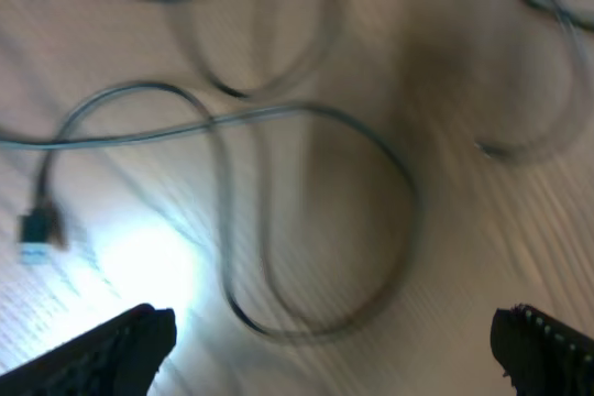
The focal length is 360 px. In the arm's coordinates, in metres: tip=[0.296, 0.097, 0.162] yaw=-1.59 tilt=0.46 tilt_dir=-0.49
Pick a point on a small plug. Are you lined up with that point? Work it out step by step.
Small plug: at (36, 221)
Spot straight below the gripper: (282, 233)
Offset right in the picture ≈ -0.155 m
Offset up in the picture ≈ 0.012 m
Picture right, in the arm's axes = (cos(yaw), sin(yaw)) = (cos(-1.59), sin(-1.59)) = (-0.019, -1.000)
Picture up, in the arm's axes = (-sin(yaw), cos(yaw)) = (1.000, -0.019)
Move = offset right × picture right + offset up × picture up = -0.155 × (-0.019, -1.000) + 0.012 × (1.000, -0.019) = (0.015, 0.155) m
Target = tip + move = (0.296, 0.097) + (0.015, 0.155) = (0.311, 0.252) m
Length of the move = √(0.015² + 0.155²) = 0.156 m
Lined up (within 0.02 m)? 0.156 ≥ 0.02, so no
